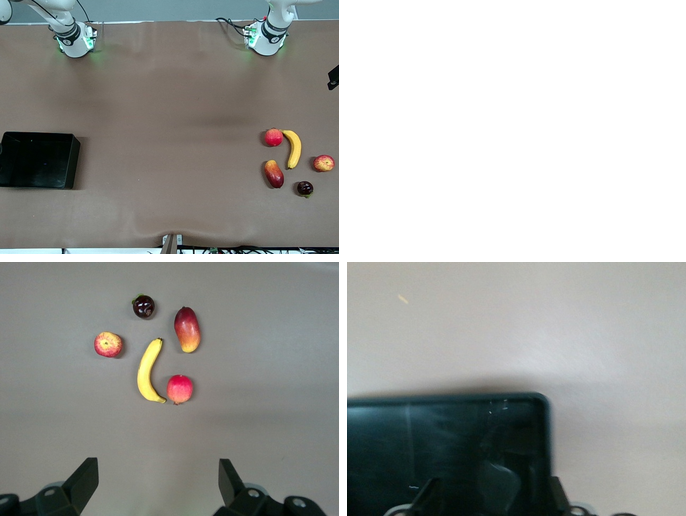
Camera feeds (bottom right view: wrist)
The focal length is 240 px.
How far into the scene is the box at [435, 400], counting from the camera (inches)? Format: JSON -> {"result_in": 10.0}
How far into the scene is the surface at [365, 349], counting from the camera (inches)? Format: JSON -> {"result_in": 11.4}
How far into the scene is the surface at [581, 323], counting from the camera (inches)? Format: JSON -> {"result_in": 10.9}
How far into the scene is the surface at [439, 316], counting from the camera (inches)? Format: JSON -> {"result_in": 11.2}
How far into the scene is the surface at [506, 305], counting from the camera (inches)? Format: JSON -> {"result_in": 11.0}
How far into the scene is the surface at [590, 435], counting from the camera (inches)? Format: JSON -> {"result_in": 11.1}
